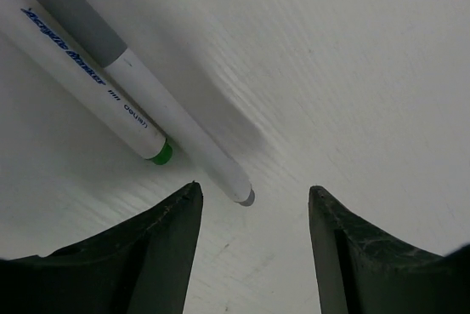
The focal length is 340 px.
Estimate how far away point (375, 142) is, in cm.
20.3
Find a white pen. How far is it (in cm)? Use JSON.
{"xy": [63, 2], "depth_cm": 11.1}
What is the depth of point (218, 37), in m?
0.142
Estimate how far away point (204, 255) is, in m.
0.185
